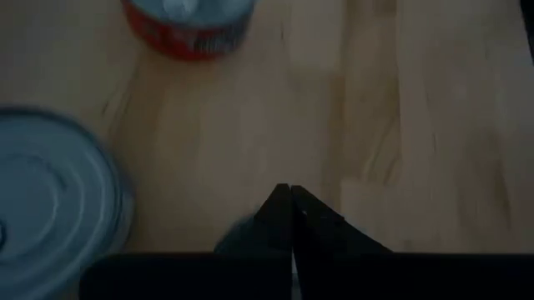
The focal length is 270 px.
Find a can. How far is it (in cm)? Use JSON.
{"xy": [201, 37], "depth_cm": 15.6}
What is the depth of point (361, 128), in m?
0.187
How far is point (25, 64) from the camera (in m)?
0.149
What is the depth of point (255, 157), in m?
0.164
